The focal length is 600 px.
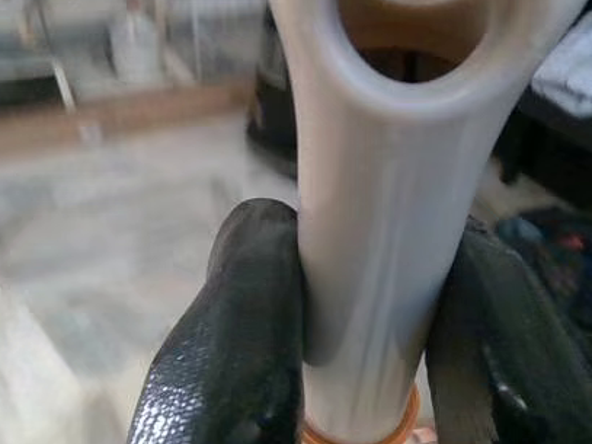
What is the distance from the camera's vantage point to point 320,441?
99 mm

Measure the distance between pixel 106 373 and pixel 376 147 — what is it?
3.349ft

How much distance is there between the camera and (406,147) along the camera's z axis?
0.062 metres

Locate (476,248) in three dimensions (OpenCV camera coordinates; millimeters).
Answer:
(27, 4, 87)

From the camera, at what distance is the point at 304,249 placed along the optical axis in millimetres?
81

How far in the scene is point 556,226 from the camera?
91.5 centimetres

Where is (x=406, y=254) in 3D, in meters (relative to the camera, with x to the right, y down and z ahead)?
(0.014, 0.004, 0.073)

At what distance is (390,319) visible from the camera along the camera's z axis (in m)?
0.081

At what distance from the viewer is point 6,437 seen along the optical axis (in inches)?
35.81

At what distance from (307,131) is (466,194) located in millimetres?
21

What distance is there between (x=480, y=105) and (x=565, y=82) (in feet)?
3.060

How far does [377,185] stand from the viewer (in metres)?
0.066

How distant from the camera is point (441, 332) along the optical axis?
86mm

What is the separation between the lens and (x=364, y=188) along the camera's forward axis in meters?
0.066

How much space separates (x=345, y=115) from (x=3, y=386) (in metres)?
1.062

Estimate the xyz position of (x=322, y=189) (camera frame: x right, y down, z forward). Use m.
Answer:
(0.003, -0.004, 0.071)

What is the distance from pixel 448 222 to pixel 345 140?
0.018 meters

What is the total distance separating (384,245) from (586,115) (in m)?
0.939
